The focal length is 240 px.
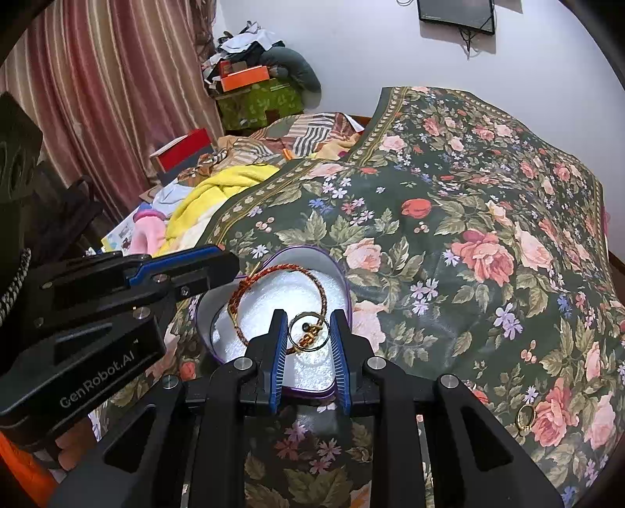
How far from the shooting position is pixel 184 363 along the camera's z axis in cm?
15.9

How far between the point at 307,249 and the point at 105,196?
5.393 feet

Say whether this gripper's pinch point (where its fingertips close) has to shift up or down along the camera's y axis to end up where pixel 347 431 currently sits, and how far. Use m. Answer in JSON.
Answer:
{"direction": "down", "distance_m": 0.066}

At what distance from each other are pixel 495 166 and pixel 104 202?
187.4 centimetres

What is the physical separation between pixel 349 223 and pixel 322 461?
196 mm

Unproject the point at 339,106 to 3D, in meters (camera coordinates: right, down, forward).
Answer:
(0.236, -1.023, 1.383)

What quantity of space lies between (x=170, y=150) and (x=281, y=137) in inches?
19.44

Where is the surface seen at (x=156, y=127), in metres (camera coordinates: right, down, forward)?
(-0.987, -0.871, 1.214)

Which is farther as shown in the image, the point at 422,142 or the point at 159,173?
the point at 159,173

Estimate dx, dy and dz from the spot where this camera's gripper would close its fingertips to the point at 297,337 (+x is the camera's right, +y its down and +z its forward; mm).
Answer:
(-5, 10, 9)

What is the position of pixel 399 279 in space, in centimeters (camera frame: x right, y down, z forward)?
(7.5, 1.6, 18.0)

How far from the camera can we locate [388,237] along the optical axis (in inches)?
7.90

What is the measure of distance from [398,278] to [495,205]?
145 mm

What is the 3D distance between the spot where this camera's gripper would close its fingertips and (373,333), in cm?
5.6

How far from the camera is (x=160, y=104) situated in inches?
45.26

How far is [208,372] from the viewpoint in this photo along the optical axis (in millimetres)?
147

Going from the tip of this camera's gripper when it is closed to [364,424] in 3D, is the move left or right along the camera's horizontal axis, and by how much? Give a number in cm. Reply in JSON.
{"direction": "right", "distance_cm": 3.5}

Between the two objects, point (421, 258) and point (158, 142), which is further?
point (158, 142)

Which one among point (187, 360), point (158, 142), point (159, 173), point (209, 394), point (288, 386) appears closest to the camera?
point (209, 394)

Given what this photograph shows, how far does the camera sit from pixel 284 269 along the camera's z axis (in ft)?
0.556

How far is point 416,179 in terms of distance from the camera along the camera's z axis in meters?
0.237

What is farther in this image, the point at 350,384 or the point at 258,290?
the point at 258,290

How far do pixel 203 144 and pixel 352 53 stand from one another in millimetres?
1029

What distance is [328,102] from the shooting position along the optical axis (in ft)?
4.604

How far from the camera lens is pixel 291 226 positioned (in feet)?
0.749

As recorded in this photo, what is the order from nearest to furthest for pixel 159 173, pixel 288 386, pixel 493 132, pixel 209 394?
pixel 209 394 < pixel 288 386 < pixel 493 132 < pixel 159 173

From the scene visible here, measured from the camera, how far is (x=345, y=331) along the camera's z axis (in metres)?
0.101
